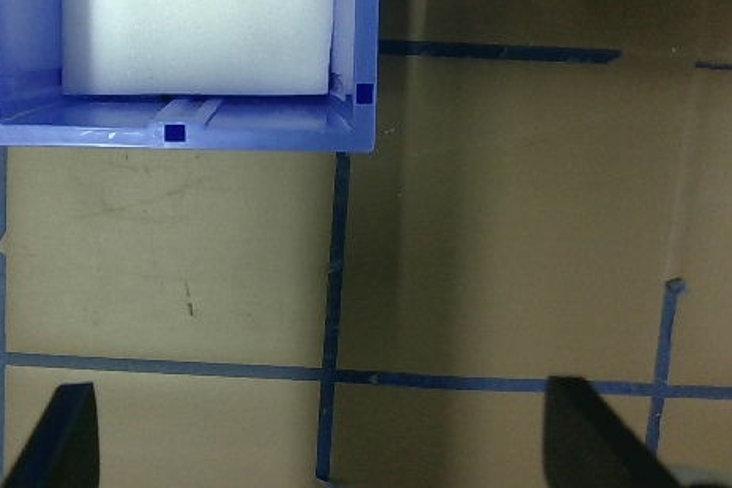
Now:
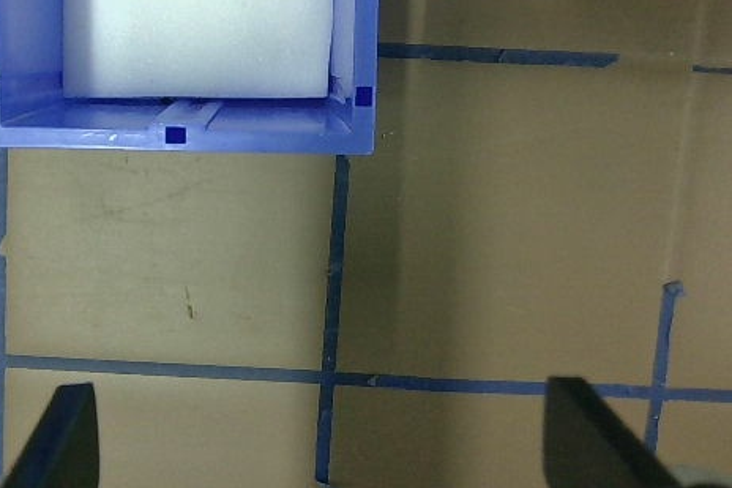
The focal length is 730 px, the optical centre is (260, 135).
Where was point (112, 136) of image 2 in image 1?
[111, 134]
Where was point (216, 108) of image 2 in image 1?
[216, 105]
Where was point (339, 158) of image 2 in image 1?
[340, 156]
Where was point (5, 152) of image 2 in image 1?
[4, 150]
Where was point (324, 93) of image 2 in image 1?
[324, 90]
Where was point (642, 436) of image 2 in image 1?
[644, 435]
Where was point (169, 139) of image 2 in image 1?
[168, 137]
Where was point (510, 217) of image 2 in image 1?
[511, 214]
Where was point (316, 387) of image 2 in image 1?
[316, 385]
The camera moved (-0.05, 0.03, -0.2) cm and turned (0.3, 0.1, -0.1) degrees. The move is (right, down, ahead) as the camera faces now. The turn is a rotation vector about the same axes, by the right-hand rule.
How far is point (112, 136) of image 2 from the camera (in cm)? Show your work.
Match in image 1: (111, 134)
Lens distortion: small
Corrected for the turn = (111, 134) rotated by (-0.3, -0.1, 0.1) degrees = (110, 138)
Shift in x = 110 − 112 = -2 px, too small to triangulate
Depth by eye ≈ 36.5 cm
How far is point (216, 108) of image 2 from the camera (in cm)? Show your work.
Match in image 1: (216, 105)
Lens distortion: small
Corrected for the turn = (216, 105) rotated by (-0.3, -0.1, 0.1) degrees = (215, 109)
Shift in x = 215 − 216 = -1 px, too small to triangulate
Depth by eye ≈ 44.8 cm
